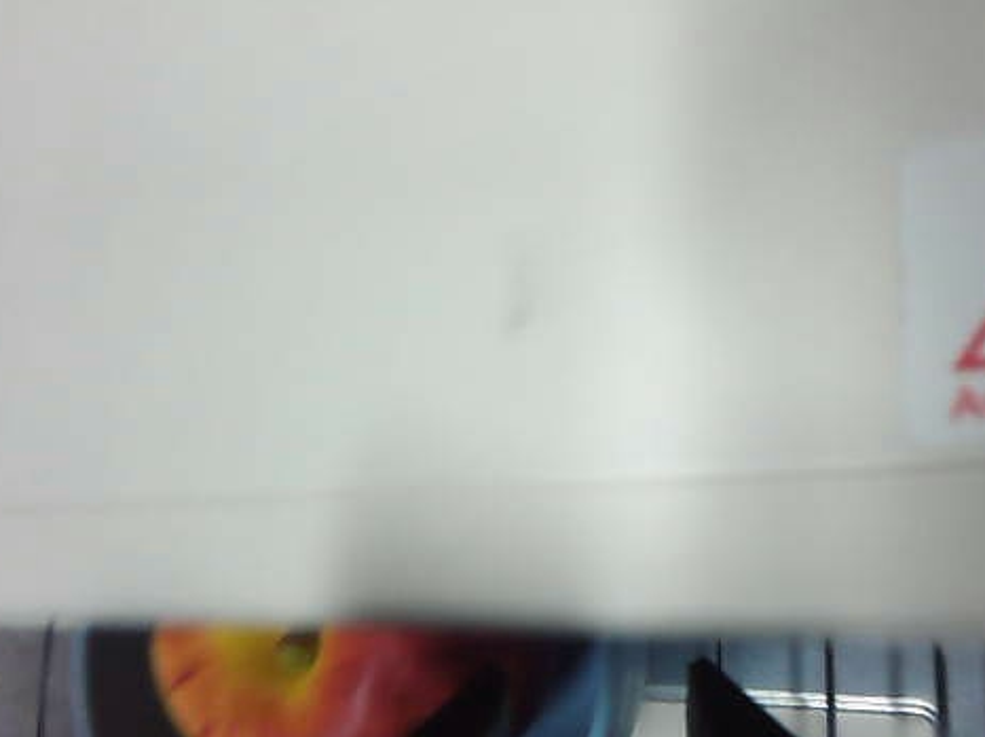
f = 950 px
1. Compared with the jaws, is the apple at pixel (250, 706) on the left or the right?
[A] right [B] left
B
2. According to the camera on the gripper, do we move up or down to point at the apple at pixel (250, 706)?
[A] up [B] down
B
